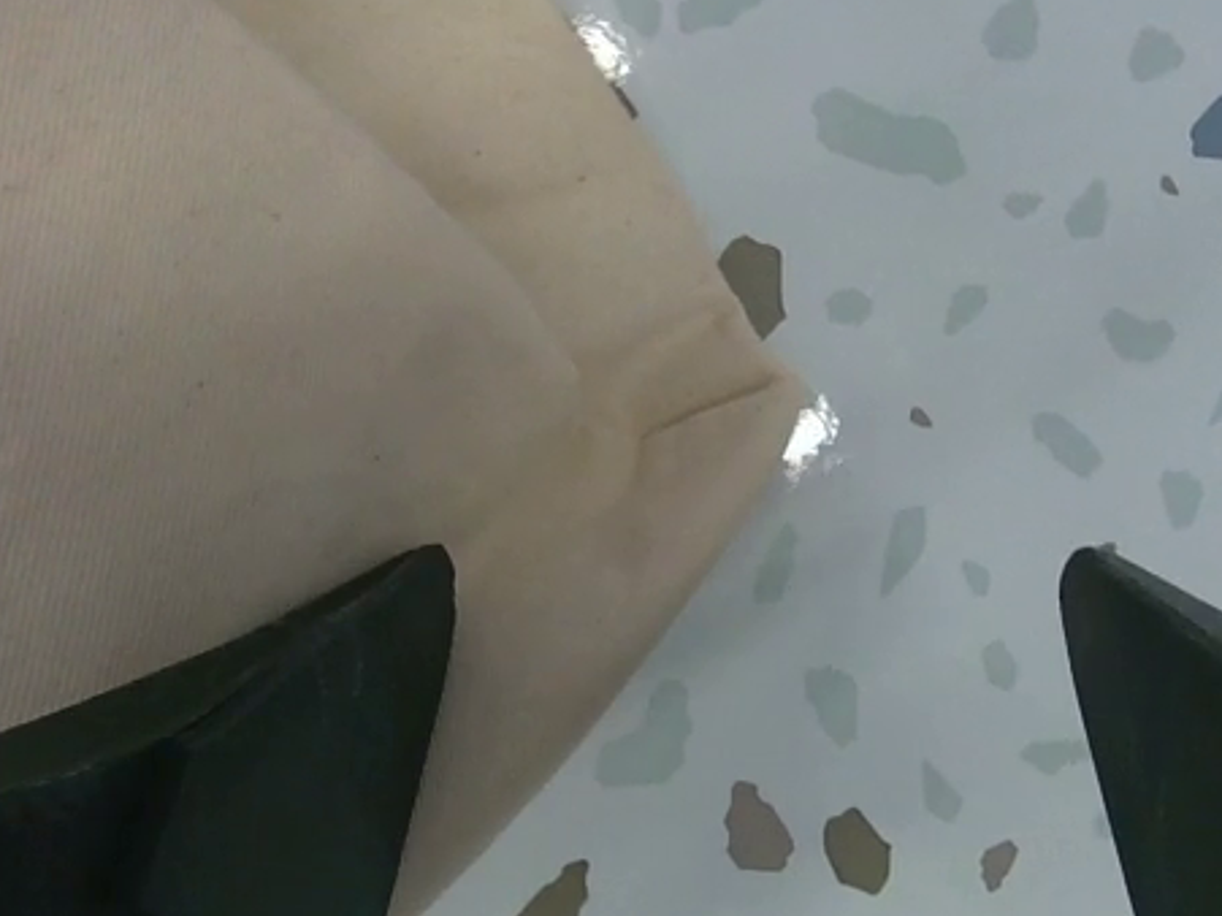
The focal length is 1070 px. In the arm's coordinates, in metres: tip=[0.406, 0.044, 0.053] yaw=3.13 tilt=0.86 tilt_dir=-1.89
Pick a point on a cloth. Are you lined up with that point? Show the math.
Cloth: pixel (296, 272)
Where the gripper would land, going straight down: (698, 545)
Error right in the image ~ -0.059 m
Error up in the image ~ 0.042 m
Image right, in the arm's axes = (cos(yaw), sin(yaw)) = (cos(3.13), sin(3.13)) = (-1.000, 0.012)
Image up, in the arm's axes = (-sin(yaw), cos(yaw)) = (-0.012, -1.000)
Move = error right * image right + error up * image up = -0.059 * (-1.000, 0.012) + 0.042 * (-0.012, -1.000) = (0.058, -0.043) m
Target = tip + move = (0.406, 0.044) + (0.058, -0.043) = (0.464, 0.001) m
Distance to move = sqrt(0.058**2 + (-0.043)**2) = 0.072 m
Lined up (within 0.02 m)? 0.072 >= 0.02, so no
